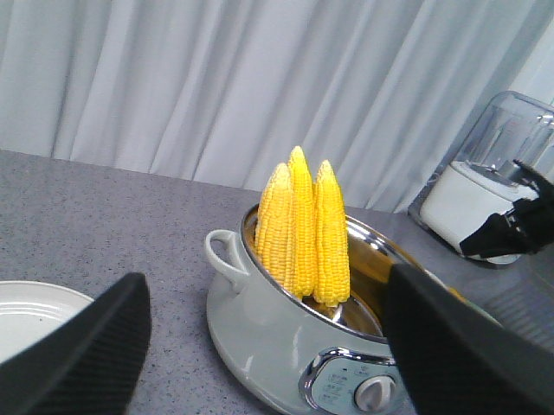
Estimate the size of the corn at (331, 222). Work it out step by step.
Real size ≈ 17.3 cm
Endpoints: (331, 166), (331, 306)
Apparent size = 306 - 166 = 140 px
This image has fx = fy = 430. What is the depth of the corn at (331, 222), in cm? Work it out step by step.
Depth = focal length · real size / apparent size = 430 · 17.3 / 140 = 53.1 cm
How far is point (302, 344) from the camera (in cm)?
37.7
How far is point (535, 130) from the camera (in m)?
0.917
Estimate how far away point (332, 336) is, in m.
0.368
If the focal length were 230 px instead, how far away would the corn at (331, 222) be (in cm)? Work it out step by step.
Depth = focal length · real size / apparent size = 230 · 17.3 / 140 = 28.4 cm
